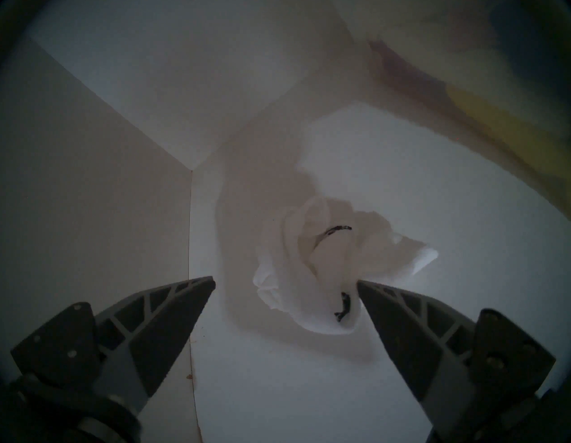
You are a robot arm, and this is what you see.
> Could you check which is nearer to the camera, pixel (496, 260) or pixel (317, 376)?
pixel (496, 260)
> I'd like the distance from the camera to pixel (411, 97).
223 millimetres
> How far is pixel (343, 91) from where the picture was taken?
299 millimetres
